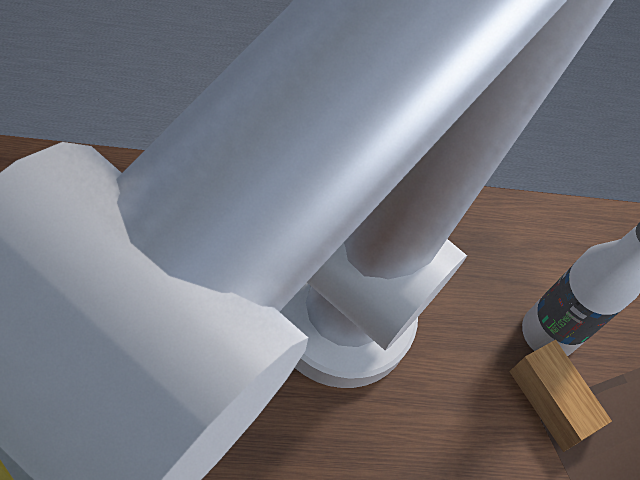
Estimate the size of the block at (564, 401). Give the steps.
True size ≈ 9.1 cm
Edges: (532, 353), (587, 436)
Apparent size = √((587 - 532)² + (436 - 353)²) = 100 px
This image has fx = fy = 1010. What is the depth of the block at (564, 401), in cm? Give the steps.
Distance from the camera = focal length × true size / apparent size = 1010 × 9.1 / 100 = 91.9 cm
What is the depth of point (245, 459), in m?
0.905
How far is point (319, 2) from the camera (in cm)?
38.4
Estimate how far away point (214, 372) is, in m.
0.336
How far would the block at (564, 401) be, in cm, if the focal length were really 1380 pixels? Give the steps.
Distance from the camera = focal length × true size / apparent size = 1380 × 9.1 / 100 = 125.6 cm
